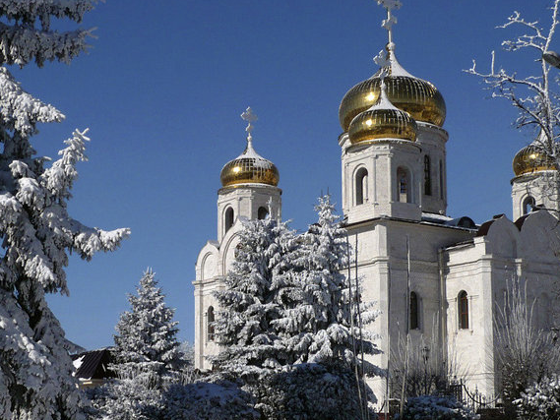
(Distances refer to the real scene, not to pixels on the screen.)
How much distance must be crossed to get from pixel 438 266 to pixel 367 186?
576 cm

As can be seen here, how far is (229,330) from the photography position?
3185 centimetres

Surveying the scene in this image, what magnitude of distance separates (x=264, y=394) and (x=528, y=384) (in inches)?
357

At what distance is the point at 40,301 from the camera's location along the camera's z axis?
12.9 metres

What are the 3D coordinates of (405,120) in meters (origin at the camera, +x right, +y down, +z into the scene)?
(6.73, -4.78, 48.98)

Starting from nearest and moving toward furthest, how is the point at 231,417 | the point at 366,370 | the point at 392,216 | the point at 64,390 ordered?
1. the point at 64,390
2. the point at 231,417
3. the point at 366,370
4. the point at 392,216

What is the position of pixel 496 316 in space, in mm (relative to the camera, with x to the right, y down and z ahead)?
(10835, 5379, 45462)

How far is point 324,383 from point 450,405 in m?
3.64

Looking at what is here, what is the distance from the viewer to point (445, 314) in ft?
156

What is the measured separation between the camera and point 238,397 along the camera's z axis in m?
21.4

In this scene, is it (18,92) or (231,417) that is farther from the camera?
(231,417)

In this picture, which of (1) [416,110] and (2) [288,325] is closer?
(2) [288,325]

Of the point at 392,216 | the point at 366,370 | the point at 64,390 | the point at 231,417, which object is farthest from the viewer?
the point at 392,216

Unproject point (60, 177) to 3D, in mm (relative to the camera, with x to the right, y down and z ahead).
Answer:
(-3211, -479, 12821)

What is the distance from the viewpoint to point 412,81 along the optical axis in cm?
5332

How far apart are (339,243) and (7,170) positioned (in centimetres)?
1904

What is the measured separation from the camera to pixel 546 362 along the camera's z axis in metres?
32.6

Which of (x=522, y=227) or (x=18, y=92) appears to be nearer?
(x=18, y=92)

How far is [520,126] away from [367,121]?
2591 cm

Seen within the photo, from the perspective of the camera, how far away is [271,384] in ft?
63.8

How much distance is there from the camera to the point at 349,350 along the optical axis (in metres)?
26.8

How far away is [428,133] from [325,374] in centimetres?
3531

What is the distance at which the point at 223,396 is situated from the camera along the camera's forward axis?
2130cm
